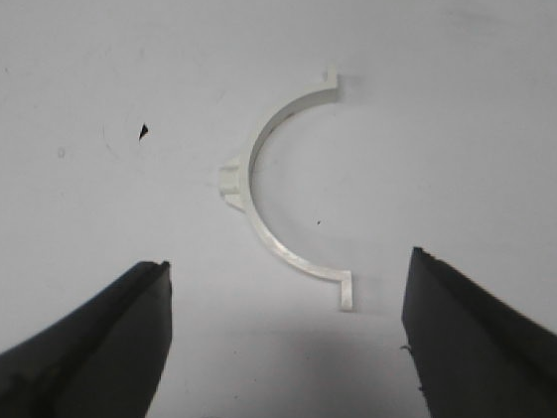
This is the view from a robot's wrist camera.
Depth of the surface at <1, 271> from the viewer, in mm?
286 millimeters.
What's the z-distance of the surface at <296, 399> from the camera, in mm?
266 millimeters.
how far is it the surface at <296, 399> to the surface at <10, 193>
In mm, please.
205 millimeters.
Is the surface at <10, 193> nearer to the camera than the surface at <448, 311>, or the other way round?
The surface at <448, 311>.
